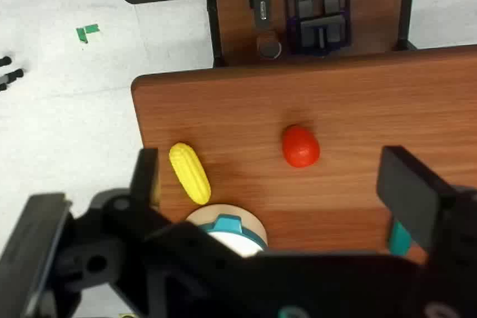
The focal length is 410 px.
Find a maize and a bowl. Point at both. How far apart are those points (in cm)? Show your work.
Maize: at (190, 174), depth ~ 48.8 cm
Bowl: at (251, 224), depth ~ 52.3 cm
Difference in the image plane ~ 10.3 cm
Depth difference = 52.3 - 48.8 = 3.5 cm
Straight-line distance = sqrt(difference in the image plane**2 + depth difference**2) = sqrt(10.3**2 + 3.5**2) = 10.9 cm
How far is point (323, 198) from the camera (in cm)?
52.7
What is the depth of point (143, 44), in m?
1.223
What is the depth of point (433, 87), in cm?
44.1
